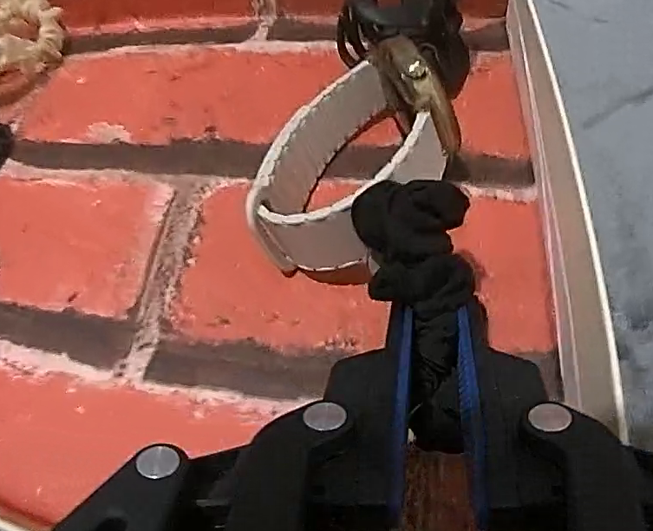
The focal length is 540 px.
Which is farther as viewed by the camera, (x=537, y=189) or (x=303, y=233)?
(x=537, y=189)

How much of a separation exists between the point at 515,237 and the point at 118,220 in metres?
0.14

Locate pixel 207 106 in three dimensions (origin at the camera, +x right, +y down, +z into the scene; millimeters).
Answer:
(-50, -63, 210)

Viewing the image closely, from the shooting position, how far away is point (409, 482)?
125mm

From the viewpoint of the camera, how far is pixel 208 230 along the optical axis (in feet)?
0.57

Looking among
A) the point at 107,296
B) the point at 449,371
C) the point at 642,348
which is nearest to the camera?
the point at 449,371

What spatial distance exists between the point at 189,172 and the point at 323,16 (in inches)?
4.19

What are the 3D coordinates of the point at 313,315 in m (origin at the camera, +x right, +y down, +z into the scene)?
(-0.004, 0.014, 0.154)

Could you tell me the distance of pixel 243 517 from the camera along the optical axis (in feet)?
0.20

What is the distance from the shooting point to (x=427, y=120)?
0.14 metres

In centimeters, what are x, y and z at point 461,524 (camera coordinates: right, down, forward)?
(3.0, 6.4, 11.8)

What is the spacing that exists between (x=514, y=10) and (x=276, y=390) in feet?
0.59

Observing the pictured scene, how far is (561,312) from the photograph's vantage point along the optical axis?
0.14 m

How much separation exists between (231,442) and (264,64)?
0.519 ft

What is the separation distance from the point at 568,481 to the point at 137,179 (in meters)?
0.17

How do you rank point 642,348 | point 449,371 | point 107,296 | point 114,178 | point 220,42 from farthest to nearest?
point 220,42
point 114,178
point 107,296
point 642,348
point 449,371

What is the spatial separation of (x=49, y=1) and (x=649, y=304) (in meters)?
0.32

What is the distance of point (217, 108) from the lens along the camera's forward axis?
209 millimetres

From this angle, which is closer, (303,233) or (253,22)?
(303,233)

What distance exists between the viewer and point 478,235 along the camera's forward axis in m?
0.16

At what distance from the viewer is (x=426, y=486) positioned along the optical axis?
124 millimetres

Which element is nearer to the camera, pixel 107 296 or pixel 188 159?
pixel 107 296

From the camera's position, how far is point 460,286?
0.11 meters
